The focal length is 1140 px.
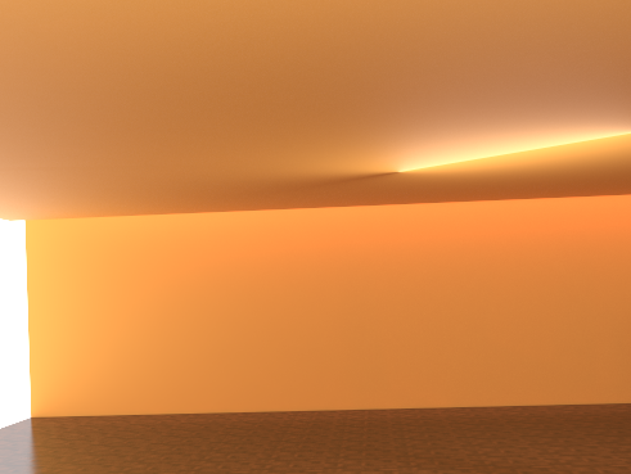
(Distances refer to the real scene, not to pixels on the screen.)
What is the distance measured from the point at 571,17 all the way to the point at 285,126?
1930 mm

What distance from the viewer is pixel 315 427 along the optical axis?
28.0 feet

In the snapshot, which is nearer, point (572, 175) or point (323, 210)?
point (572, 175)

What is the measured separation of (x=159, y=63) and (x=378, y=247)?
6440 millimetres

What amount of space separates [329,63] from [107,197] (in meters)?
4.42

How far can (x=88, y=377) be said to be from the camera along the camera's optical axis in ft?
32.5

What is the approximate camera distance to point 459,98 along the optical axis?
437 centimetres

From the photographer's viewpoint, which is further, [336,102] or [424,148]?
[424,148]

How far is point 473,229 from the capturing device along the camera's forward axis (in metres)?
9.79

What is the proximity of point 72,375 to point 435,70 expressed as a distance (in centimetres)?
684

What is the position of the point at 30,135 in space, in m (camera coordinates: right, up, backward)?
(-1.22, 0.44, -4.84)

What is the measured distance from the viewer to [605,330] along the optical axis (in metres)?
9.69

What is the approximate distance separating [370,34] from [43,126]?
1.87m

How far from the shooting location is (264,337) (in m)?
9.83

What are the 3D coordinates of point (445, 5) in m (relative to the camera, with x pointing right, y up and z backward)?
(0.33, 0.59, -2.96)

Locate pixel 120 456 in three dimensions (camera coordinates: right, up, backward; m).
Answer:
(-1.25, -1.41, -7.19)

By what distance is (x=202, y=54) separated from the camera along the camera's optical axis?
11.2ft

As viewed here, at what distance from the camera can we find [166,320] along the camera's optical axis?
9888 mm

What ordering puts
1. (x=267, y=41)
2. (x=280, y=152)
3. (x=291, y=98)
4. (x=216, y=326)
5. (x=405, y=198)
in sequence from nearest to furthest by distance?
(x=267, y=41) < (x=291, y=98) < (x=280, y=152) < (x=405, y=198) < (x=216, y=326)

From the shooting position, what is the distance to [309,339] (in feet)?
32.2

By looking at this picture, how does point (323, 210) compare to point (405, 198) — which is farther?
point (323, 210)

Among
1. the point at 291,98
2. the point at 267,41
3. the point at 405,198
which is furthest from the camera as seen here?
the point at 405,198

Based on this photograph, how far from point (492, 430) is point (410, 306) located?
6.49 ft
